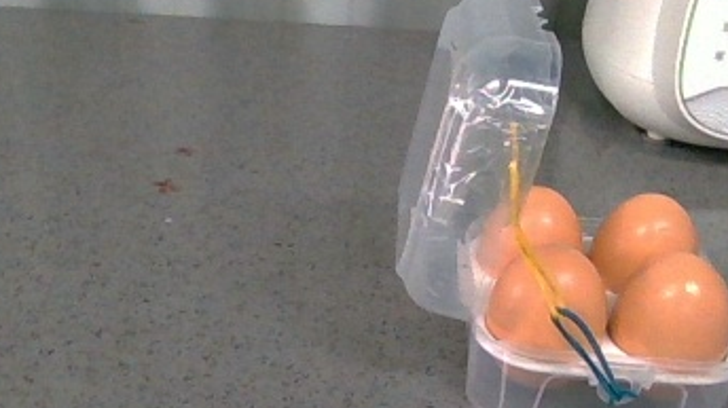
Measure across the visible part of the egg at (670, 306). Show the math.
Physical size ≈ 3.8 cm
Edges: (670, 254), (670, 358)
Size in pixels = 358 - 254 = 104 px
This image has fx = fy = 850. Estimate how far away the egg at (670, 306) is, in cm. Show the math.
Distance from the camera = focal length * physical size / size in pixels = 850 * 3.8 / 104 = 31.1 cm
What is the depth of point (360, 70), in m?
0.662
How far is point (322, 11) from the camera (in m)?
0.750
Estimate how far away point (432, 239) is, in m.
0.288
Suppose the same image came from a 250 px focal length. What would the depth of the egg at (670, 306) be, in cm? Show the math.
Distance from the camera = focal length * physical size / size in pixels = 250 * 3.8 / 104 = 9.1 cm
